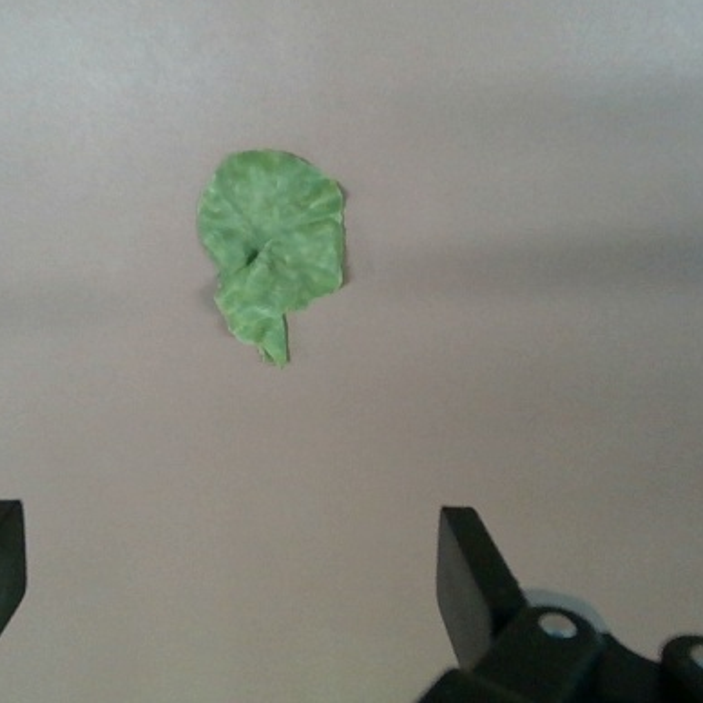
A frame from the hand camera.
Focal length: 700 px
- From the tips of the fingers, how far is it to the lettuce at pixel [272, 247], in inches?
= 12.4
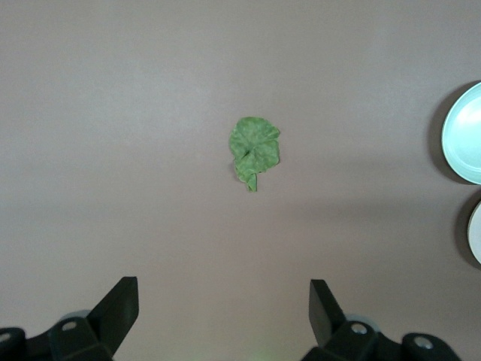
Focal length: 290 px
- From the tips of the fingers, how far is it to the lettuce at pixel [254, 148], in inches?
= 17.2
